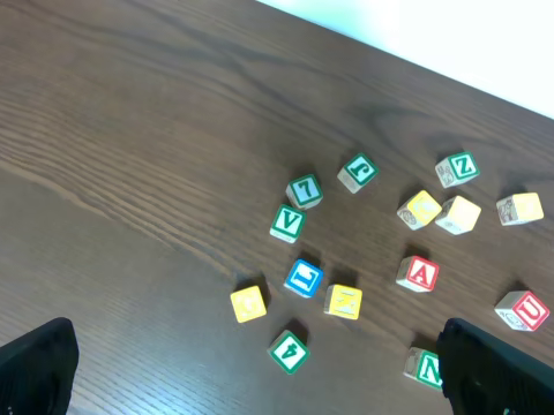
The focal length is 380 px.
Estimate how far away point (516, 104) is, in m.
0.485
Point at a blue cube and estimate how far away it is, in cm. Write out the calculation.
Location: (306, 276)
Opposite edges: (290, 272), (318, 286)
Size in the image = √((318 − 290)² + (286 − 272)²) = 31 px
Actual size ≈ 3.2 cm
Distance = focal length × actual size / size in the image = 380 × 3.2 / 31 = 39.2 cm
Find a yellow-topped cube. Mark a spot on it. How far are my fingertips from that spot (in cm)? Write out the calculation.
Where the fingertips would meet: at (250, 340), depth ≈ 9.5 cm
Yellow-topped cube: at (457, 217), depth ≈ 40.9 cm
Forward = object depth − fingertip depth = 40.9 − 9.5 = 31.4 cm
Right of the fingertips ≈ 22.4 cm
Down from the fingertips ≈ -2.3 cm
Total distance = √(forward² + right² + down²) = √(31.4² + 22.4² + (-2.3)²) = 38.6 cm
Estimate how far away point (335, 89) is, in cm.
48.0
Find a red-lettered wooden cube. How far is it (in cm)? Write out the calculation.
Location: (522, 310)
Opposite edges: (508, 324), (536, 297)
Size in the image = √((536 − 508)² + (324 − 297)²) = 39 px
Actual size ≈ 4.1 cm
Distance = focal length × actual size / size in the image = 380 × 4.1 / 39 = 39.9 cm
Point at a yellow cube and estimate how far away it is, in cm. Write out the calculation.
Location: (247, 301)
Opposite edges: (243, 289), (253, 318)
Size in the image = √((253 − 243)² + (318 − 289)²) = 31 px
Actual size ≈ 3.1 cm
Distance = focal length × actual size / size in the image = 380 × 3.1 / 31 = 38.0 cm
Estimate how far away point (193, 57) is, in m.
0.487
